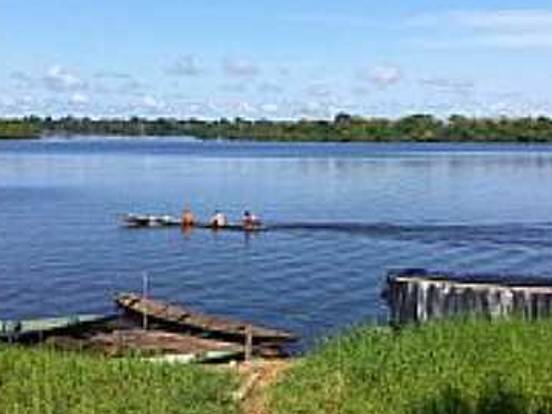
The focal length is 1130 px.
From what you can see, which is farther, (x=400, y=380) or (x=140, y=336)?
(x=140, y=336)

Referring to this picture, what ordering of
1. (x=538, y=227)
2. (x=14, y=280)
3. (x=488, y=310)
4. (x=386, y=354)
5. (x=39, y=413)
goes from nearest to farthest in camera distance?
(x=39, y=413) → (x=386, y=354) → (x=488, y=310) → (x=14, y=280) → (x=538, y=227)

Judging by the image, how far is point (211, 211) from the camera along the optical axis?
75.4 meters

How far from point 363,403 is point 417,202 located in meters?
65.3

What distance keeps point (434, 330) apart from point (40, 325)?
615 inches

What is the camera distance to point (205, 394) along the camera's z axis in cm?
1449

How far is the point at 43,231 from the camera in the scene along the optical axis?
59811 millimetres

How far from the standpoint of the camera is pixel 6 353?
643 inches

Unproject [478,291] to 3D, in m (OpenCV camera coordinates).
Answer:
(4.26, 1.78, 23.58)

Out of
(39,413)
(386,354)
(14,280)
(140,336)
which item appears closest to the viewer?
(39,413)

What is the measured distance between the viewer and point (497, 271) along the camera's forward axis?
148 feet

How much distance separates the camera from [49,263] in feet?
155

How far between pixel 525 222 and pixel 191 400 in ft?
171

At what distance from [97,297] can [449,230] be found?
25950 mm

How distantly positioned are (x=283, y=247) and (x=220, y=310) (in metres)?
17.6

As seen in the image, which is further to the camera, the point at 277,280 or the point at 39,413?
the point at 277,280

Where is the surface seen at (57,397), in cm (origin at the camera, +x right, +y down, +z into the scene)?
(-261, 228, 1365)

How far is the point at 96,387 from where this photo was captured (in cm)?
1426

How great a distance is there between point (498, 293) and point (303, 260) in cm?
2574

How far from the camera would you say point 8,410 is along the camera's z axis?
13.1 metres

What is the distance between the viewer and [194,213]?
2919 inches

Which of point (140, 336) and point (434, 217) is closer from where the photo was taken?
point (140, 336)

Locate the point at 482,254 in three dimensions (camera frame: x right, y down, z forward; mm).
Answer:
(9262, 2146, 50446)
